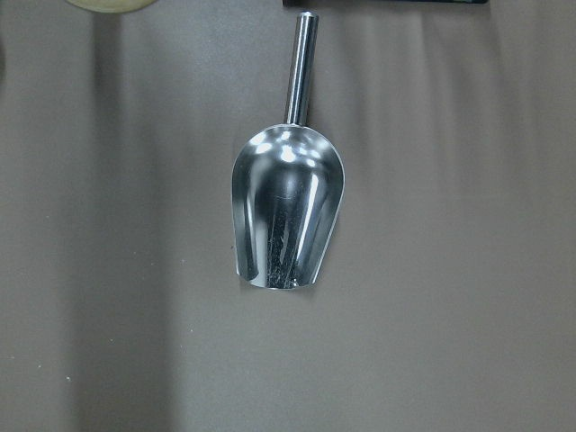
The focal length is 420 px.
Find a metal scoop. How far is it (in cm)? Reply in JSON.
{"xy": [289, 170], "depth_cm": 35.2}
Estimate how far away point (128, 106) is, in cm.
38.2
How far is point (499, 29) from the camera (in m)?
0.42
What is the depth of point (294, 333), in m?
0.39
